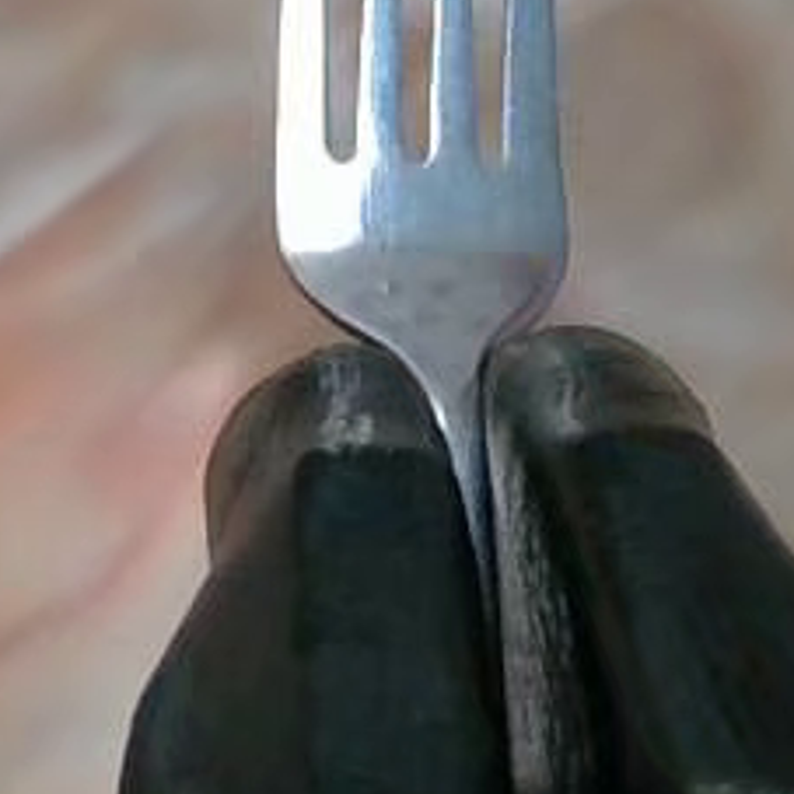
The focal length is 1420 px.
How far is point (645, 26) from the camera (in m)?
0.258
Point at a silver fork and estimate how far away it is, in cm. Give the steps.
Pixel: (431, 253)
Endpoints: (278, 157), (557, 157)
Apparent size = 557 - 278 = 279 px
Actual size ≈ 2.2 cm
Distance = focal length × actual size / apparent size = 1420 × 2.2 / 279 = 11.2 cm
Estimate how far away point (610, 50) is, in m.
0.253
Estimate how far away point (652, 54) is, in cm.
25.3
